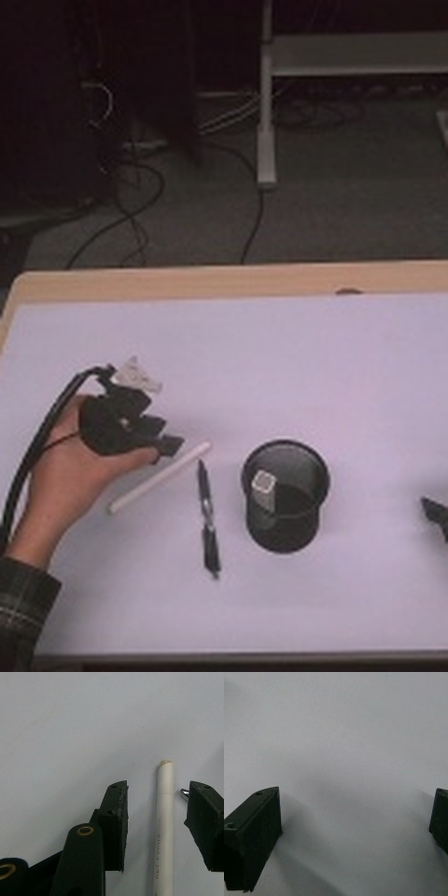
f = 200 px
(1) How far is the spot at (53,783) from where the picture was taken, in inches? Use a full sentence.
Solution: In this image, the depth of the spot at (53,783) is roughly 6.7 inches.
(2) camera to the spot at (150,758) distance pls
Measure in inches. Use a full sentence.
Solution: The spot at (150,758) lies at roughly 6.7 inches from the camera.
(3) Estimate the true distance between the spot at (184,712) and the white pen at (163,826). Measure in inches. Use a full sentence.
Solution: The real-world distance between the spot at (184,712) and the white pen at (163,826) is approximately 4.4 inches.
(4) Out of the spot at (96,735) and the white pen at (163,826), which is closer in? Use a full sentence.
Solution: When the spot at (96,735) and the white pen at (163,826) are compared by distance to the camera, the closer is the white pen at (163,826).
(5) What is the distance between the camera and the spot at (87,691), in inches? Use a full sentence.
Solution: Measured from the camera, the spot at (87,691) is 7.9 inches away.
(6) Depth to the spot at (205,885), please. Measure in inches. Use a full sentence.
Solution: The photo places the spot at (205,885) at a depth of 5.3 inches.
